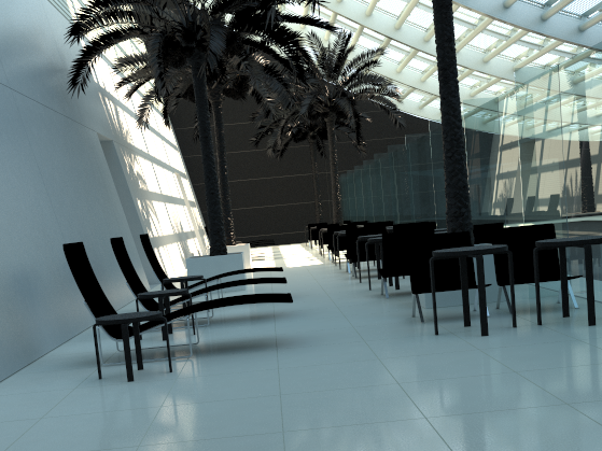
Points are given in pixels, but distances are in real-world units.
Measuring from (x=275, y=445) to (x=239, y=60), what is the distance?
17.1 metres

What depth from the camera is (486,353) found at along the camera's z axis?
7347 millimetres

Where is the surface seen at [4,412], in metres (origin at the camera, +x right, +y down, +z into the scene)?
(-2.13, 1.35, 6.66)

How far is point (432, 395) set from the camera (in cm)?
590

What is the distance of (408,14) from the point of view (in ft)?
89.0

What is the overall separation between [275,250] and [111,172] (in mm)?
15463

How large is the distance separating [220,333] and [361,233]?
7.49 metres

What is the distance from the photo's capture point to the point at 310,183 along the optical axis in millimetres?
41803

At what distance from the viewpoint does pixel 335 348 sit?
840cm

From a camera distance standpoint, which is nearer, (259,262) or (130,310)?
(130,310)

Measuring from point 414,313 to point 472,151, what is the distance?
4.28 meters

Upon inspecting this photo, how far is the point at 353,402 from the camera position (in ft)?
19.4

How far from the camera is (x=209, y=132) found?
56.1 feet

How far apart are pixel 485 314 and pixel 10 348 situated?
4409 mm

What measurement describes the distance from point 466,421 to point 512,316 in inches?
178

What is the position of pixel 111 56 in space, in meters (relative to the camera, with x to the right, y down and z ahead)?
(-5.20, -4.58, 26.48)

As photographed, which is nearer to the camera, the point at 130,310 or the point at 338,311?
the point at 338,311

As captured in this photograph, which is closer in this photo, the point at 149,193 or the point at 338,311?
the point at 338,311

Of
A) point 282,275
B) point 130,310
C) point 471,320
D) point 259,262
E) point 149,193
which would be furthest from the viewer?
point 259,262

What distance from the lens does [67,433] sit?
576 cm

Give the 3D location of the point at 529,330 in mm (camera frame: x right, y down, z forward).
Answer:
(2050, 950, 8372)

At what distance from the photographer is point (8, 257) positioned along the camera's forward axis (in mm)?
9745

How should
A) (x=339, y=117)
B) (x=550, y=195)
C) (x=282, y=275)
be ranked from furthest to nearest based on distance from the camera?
(x=339, y=117)
(x=282, y=275)
(x=550, y=195)
